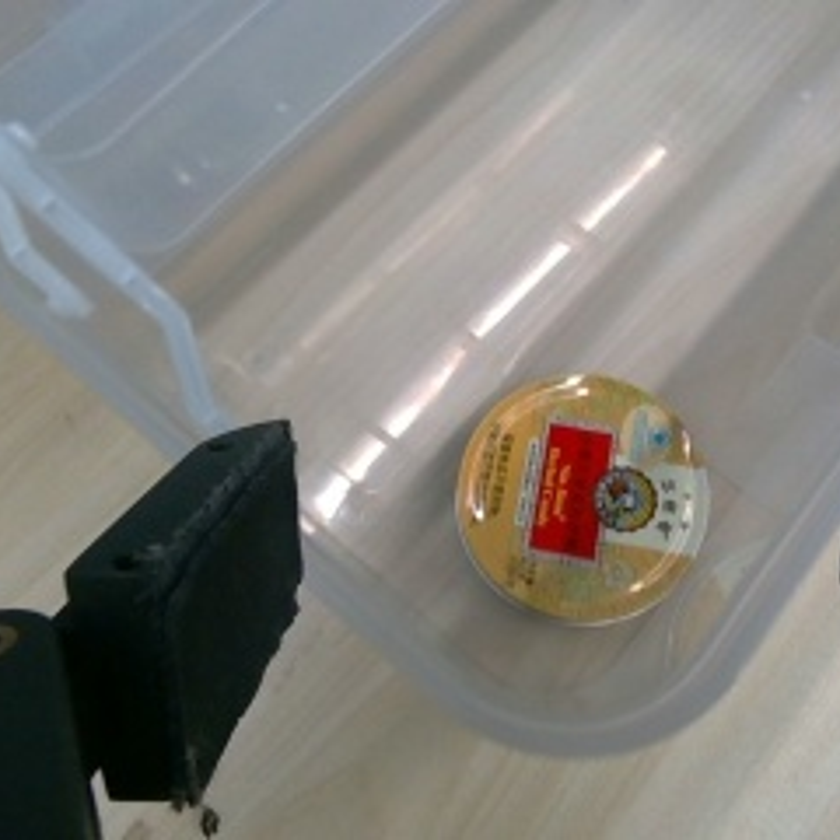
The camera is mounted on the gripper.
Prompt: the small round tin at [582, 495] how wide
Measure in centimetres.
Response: 6.7

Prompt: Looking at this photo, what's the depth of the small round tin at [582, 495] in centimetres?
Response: 20.9

